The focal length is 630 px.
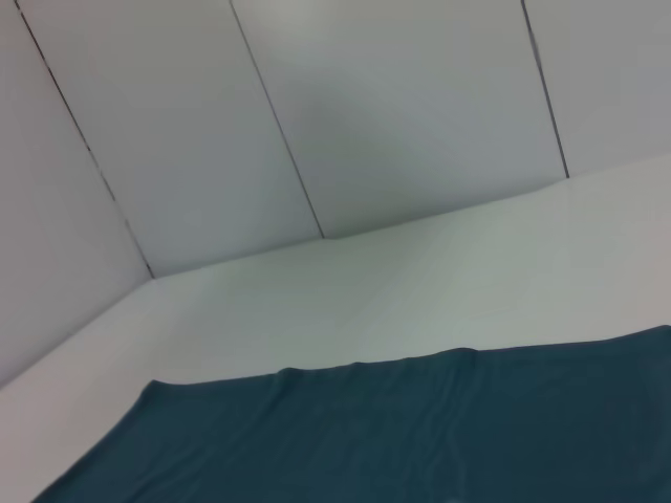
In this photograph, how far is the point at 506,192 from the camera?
90.1cm

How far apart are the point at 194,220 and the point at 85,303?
232 mm

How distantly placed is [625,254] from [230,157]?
644 mm

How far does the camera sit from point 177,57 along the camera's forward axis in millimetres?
999

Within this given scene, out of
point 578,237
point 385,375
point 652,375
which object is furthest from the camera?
point 578,237

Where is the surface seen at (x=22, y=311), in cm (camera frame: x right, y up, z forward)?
(-49.8, -8.9, 100.0)

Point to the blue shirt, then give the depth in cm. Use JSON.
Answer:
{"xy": [398, 441], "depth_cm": 47.1}

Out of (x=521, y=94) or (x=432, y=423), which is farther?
(x=521, y=94)

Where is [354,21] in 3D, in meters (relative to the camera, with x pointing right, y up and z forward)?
(0.018, 0.320, 0.877)

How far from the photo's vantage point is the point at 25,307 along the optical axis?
39.62 inches

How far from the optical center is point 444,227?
0.882 metres

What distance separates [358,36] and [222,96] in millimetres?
245

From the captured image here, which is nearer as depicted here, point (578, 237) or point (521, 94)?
point (578, 237)

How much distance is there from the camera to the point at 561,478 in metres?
0.381

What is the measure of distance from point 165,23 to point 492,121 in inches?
20.41

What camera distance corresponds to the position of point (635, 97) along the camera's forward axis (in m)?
0.803

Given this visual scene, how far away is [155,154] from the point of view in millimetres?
1094

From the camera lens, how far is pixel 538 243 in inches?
28.16
